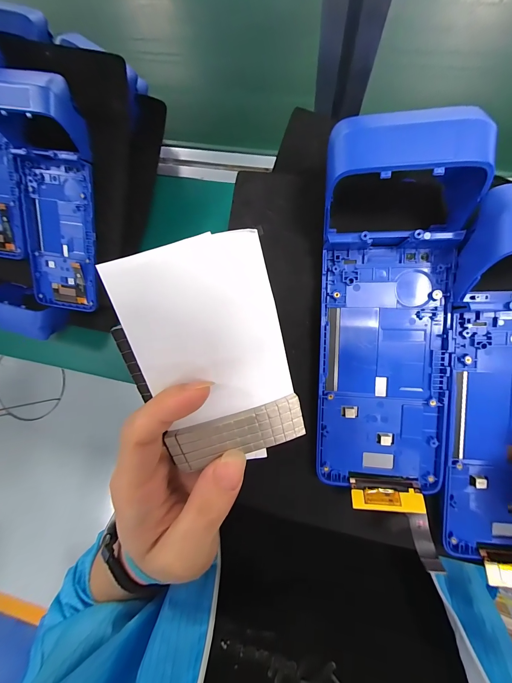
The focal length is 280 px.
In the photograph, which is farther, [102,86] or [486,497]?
[102,86]

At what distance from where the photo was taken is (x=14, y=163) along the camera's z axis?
0.31 meters

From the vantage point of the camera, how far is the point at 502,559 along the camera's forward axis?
182 mm

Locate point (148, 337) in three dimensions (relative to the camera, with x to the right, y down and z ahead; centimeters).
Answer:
(-5.3, -0.2, 13.9)

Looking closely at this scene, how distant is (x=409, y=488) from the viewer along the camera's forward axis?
18.4 centimetres

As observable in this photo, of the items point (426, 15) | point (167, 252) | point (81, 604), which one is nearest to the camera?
point (167, 252)

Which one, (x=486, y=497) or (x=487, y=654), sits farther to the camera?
(x=487, y=654)

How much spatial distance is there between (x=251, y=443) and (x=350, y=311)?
107mm

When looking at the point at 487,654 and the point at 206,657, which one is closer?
the point at 206,657

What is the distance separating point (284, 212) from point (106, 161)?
232mm

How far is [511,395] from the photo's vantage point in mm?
180

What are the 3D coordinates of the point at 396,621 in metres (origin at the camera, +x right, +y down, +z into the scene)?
(0.124, 0.247, 0.248)

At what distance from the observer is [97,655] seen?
197mm

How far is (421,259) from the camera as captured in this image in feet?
0.60

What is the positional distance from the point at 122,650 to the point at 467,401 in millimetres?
298

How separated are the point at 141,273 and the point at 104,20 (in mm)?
684

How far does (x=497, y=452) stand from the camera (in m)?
0.18

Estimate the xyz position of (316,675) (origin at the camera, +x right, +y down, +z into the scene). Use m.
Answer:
(0.038, 0.212, 0.179)

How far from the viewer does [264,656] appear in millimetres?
185

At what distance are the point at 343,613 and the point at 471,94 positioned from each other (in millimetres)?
671

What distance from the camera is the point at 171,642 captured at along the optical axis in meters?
0.19

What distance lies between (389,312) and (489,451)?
0.11m

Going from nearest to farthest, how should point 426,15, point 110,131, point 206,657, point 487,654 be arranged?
point 206,657
point 487,654
point 110,131
point 426,15
